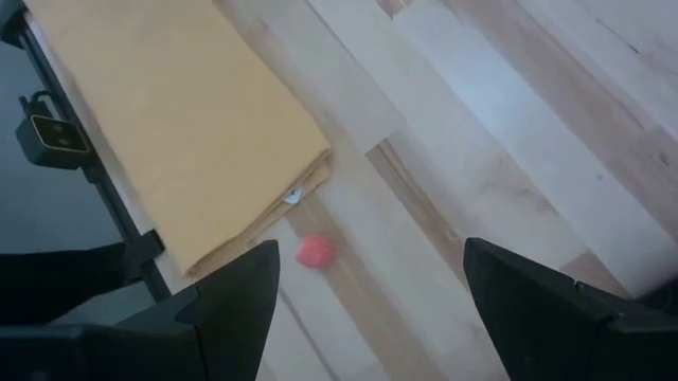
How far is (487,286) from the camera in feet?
0.301

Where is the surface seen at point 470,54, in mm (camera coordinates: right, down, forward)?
(104, -111, 274)

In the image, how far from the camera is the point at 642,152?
0.781ft

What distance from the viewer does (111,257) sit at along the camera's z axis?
13.90 inches

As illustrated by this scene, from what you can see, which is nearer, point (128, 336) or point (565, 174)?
point (128, 336)

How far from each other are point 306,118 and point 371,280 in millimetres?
146

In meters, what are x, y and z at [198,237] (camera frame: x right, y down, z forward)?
(-0.126, 0.040, 0.305)

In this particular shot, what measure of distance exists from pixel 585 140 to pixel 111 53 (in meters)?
0.452

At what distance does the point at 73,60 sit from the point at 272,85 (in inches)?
9.92

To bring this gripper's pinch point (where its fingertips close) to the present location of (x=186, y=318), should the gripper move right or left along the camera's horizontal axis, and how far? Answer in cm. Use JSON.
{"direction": "left", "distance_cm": 3.8}

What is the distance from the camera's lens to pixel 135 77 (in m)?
0.353

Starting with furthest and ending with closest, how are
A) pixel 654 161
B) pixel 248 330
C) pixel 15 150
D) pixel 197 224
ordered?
pixel 15 150 → pixel 197 224 → pixel 654 161 → pixel 248 330

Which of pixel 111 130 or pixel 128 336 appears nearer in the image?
pixel 128 336

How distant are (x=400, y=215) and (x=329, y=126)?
0.099 metres

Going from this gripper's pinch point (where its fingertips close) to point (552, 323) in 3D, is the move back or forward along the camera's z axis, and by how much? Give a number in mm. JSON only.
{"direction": "back", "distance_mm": 41}

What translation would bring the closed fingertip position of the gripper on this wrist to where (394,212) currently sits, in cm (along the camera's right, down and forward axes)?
(3.4, -0.3, 17.3)

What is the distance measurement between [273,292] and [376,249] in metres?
0.193

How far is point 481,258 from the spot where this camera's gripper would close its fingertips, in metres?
0.032

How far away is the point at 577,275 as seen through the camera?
0.243 metres

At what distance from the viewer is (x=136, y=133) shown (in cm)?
34.6

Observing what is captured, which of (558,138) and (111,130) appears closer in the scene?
(558,138)

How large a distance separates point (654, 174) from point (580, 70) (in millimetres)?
89

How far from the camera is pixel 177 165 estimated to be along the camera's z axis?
327 millimetres

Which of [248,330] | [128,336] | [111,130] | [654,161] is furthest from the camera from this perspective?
[111,130]

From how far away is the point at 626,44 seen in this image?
0.805ft

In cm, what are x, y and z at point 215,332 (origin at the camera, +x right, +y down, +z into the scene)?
(-2.3, 2.6, 6.4)

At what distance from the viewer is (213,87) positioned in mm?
324
